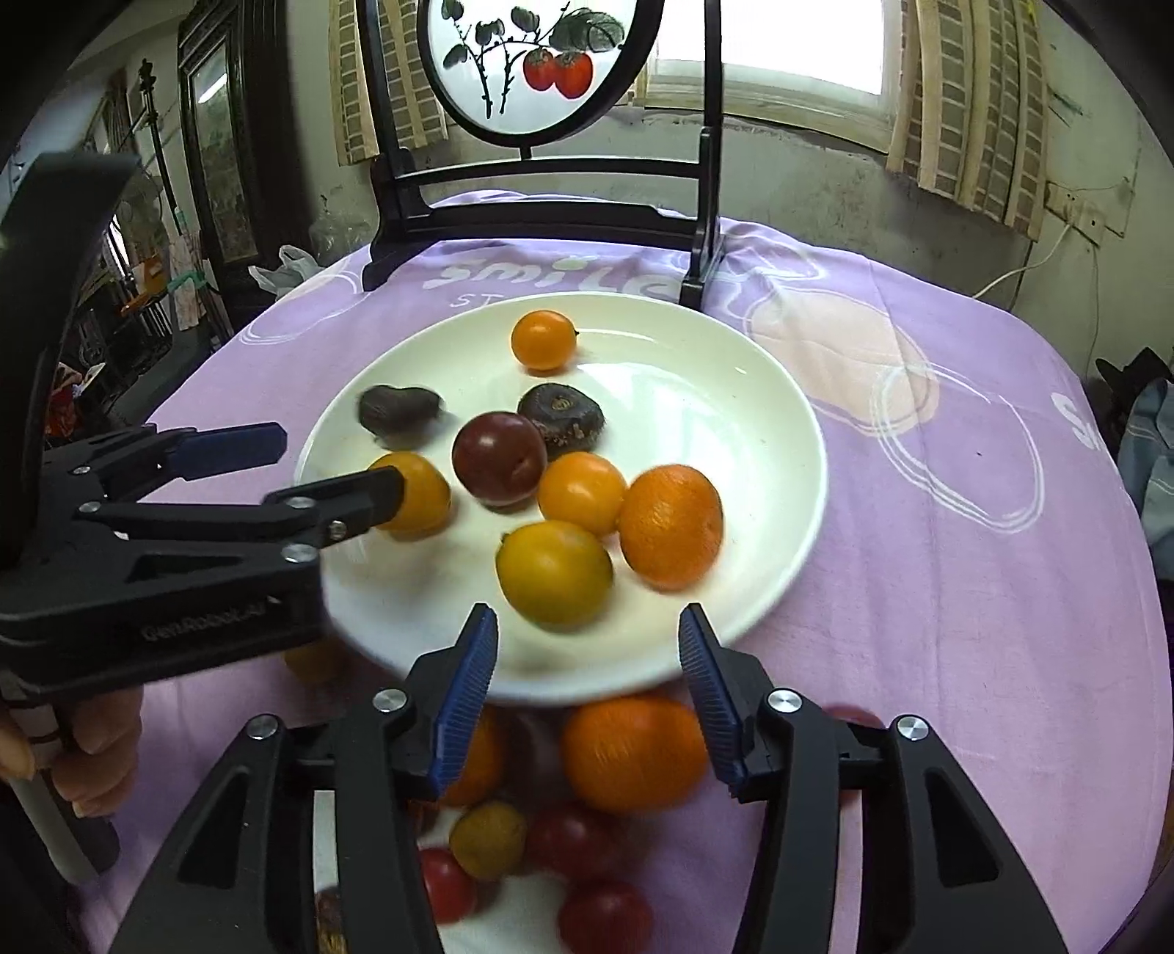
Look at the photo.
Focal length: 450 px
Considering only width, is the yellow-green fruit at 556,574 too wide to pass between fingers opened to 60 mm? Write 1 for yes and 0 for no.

0

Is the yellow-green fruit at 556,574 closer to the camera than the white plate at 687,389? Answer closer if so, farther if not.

closer

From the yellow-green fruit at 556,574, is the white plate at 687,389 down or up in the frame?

up

